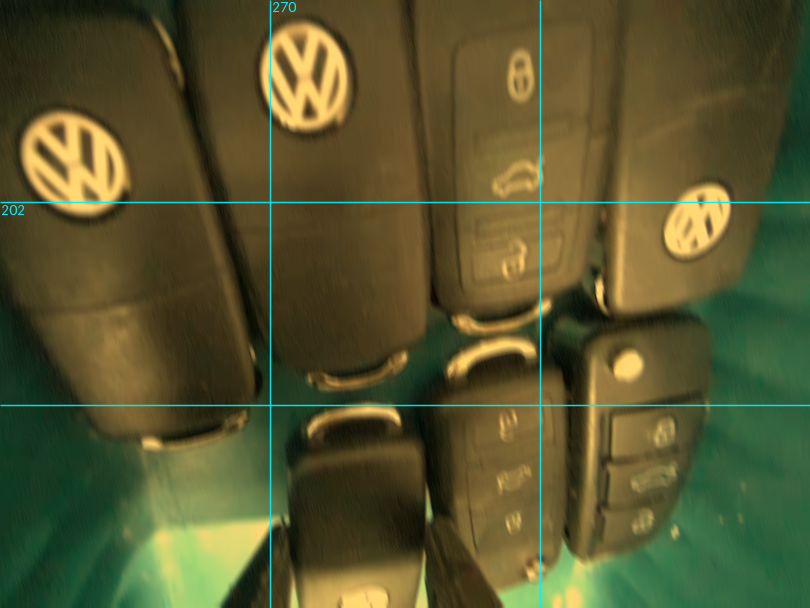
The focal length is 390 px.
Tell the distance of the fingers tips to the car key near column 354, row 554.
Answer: Approximately 0.9 centimeters.
